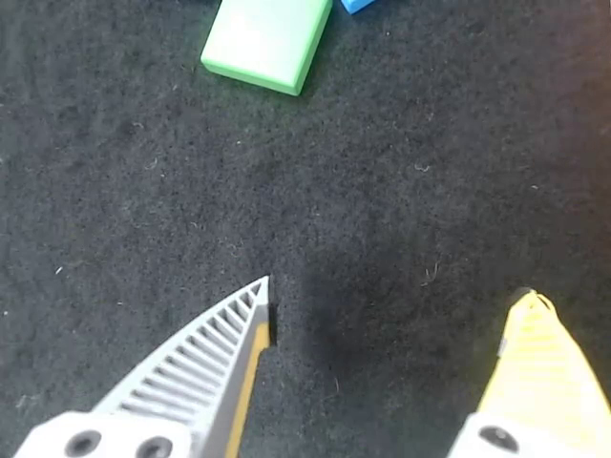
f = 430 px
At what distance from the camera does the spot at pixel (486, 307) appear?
12.8 centimetres
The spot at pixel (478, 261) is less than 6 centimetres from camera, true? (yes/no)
No
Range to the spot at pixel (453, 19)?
14.0 centimetres
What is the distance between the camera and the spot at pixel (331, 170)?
14.2 centimetres
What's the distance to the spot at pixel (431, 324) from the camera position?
13.0 centimetres
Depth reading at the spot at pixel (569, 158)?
12.8 centimetres
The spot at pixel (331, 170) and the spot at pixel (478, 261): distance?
5.3 centimetres
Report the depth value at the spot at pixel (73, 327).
15.3 centimetres
